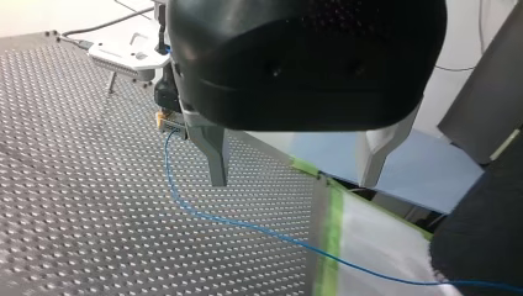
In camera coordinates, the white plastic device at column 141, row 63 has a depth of 46.2 cm.
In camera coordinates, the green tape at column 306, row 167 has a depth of 98.6 cm.
